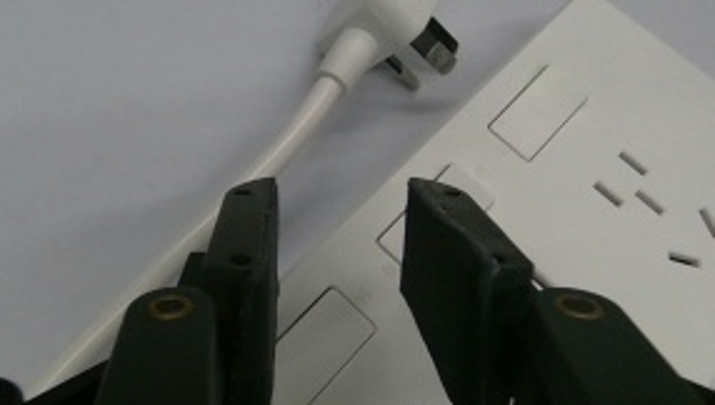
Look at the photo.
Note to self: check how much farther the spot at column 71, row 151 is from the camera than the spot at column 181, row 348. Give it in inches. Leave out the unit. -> 3.3
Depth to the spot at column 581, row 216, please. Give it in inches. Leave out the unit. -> 5.4
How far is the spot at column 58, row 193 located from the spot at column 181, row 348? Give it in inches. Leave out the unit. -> 4.0
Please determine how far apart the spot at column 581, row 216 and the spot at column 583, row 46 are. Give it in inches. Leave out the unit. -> 2.0
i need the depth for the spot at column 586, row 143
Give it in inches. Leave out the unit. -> 5.8
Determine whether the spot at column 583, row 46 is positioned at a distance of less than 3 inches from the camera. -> no
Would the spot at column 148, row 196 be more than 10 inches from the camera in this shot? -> no
